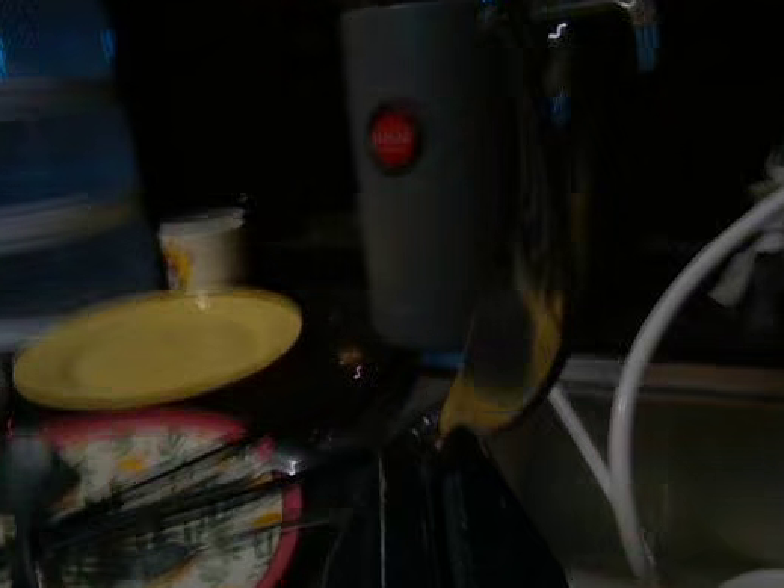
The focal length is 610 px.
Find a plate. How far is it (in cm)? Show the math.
Location: (97, 358)
Edge pixels: (14, 376), (301, 322)
Size in pixels = sqrt((301 - 14)^2 + (376 - 322)^2) = 292 px
Real size: about 21.9 cm
Depth = focal length * real size / size in pixels = 610 * 21.9 / 292 = 45.8 cm
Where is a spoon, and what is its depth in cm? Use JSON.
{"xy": [26, 476], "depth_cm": 31.8}
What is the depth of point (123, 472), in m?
0.321
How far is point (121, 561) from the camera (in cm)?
26.0
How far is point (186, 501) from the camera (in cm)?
29.7
